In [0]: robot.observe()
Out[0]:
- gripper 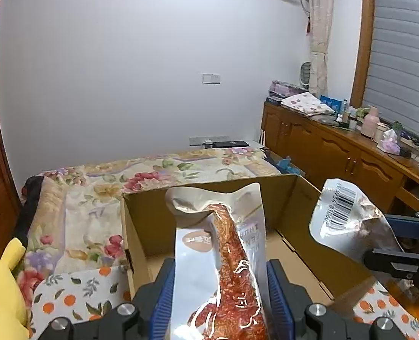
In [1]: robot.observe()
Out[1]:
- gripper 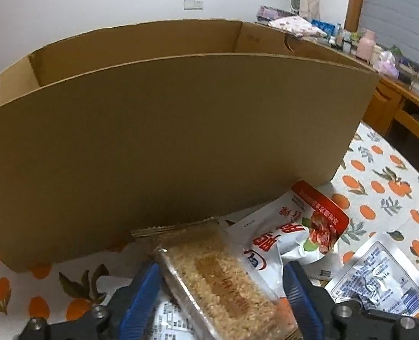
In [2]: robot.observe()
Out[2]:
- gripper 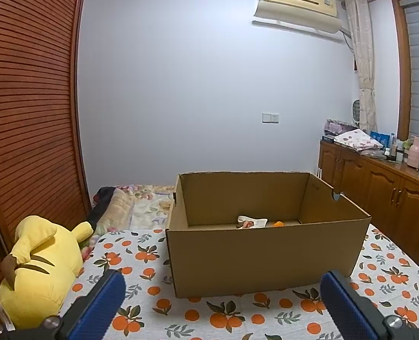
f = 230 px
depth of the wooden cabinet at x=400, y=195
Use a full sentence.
From the lens, the wooden cabinet at x=400, y=195 is about 118 centimeters away.

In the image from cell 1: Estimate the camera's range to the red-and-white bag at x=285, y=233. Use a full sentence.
Measured from the camera, the red-and-white bag at x=285, y=233 is 15 centimeters away.

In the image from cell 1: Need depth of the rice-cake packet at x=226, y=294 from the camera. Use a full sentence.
The rice-cake packet at x=226, y=294 appears at a camera distance of 11 centimeters.

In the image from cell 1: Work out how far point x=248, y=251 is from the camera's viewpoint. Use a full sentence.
The image puts point x=248, y=251 at a depth of 15 centimeters.

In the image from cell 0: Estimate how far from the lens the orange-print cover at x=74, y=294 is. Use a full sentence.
The camera is separated from the orange-print cover at x=74, y=294 by 28 centimeters.

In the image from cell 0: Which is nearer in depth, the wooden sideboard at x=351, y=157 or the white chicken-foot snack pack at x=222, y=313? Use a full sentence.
In the depth comparison of the wooden sideboard at x=351, y=157 and the white chicken-foot snack pack at x=222, y=313, the closer one is the white chicken-foot snack pack.

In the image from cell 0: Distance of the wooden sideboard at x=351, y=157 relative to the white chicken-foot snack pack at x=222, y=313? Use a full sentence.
distance from the white chicken-foot snack pack at x=222, y=313 to the wooden sideboard at x=351, y=157 is roughly 162 centimeters

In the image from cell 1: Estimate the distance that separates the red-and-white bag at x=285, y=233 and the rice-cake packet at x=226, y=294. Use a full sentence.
The distance from the red-and-white bag at x=285, y=233 to the rice-cake packet at x=226, y=294 is 6 centimeters.

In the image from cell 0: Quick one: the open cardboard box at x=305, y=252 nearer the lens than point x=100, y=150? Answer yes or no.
Yes.

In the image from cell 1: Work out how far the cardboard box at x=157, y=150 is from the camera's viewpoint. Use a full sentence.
The cardboard box at x=157, y=150 lies at roughly 11 centimeters from the camera.

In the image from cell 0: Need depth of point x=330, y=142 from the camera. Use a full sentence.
From the lens, point x=330, y=142 is about 156 centimeters away.

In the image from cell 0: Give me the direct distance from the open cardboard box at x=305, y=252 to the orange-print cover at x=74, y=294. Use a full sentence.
The vector from the open cardboard box at x=305, y=252 to the orange-print cover at x=74, y=294 has a length of 40 centimeters.

